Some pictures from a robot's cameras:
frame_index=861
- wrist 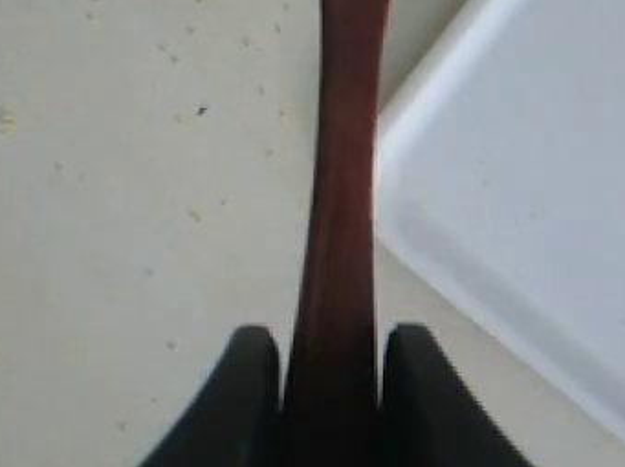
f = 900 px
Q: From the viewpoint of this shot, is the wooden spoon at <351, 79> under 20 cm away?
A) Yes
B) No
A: A
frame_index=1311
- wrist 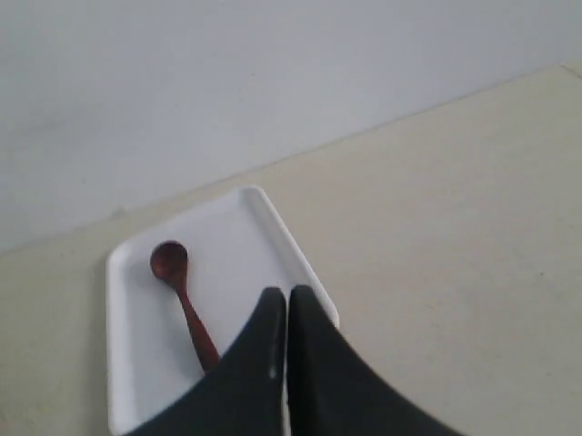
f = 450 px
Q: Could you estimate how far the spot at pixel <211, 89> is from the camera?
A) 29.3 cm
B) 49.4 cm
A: B
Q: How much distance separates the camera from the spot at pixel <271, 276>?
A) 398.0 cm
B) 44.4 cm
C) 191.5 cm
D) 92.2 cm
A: B
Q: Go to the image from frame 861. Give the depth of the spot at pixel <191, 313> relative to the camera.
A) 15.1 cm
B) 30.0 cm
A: B
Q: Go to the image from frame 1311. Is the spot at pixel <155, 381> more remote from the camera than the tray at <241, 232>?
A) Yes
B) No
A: B
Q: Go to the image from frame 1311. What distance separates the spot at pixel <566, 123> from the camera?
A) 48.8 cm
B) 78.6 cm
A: A
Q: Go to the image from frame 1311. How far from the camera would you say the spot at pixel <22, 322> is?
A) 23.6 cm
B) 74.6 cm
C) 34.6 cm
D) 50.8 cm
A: D
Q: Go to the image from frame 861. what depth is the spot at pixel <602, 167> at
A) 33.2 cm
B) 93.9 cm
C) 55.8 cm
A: A
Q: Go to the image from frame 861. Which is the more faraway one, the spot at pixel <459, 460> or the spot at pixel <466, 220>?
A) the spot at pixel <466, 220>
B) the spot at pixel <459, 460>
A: A
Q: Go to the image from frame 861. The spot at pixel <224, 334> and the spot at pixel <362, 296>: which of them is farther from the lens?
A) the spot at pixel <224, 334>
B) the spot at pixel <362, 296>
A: A
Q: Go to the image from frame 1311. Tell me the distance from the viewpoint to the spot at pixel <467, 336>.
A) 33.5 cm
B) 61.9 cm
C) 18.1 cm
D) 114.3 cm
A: A
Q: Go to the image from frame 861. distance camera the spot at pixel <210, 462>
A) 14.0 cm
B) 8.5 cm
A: B
